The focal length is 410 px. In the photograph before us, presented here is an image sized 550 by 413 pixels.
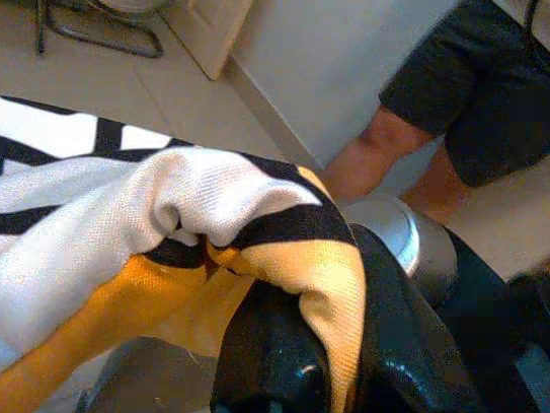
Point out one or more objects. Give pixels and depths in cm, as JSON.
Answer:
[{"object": "blanket", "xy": [162, 214], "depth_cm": 6.9}]

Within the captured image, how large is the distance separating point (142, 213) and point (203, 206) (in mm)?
11

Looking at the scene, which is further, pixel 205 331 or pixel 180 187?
pixel 205 331

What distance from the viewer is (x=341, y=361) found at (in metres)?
0.06

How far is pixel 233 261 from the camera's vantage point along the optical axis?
2.75 inches

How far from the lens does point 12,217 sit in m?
0.10

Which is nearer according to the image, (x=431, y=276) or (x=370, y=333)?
(x=370, y=333)

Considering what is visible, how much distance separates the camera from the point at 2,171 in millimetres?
120

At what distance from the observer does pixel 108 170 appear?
0.10 meters

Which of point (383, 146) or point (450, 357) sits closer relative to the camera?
point (450, 357)

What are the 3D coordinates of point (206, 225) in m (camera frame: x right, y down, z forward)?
(-0.011, 0.003, 0.067)

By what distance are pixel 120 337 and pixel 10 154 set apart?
2.94 inches

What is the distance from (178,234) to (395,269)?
39 mm

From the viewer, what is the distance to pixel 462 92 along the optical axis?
0.79 meters

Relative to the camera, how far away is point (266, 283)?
0.07m

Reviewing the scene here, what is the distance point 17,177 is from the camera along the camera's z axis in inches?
4.06

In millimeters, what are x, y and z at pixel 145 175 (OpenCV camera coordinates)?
(-21, -5, 69)

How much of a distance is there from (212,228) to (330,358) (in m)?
0.03
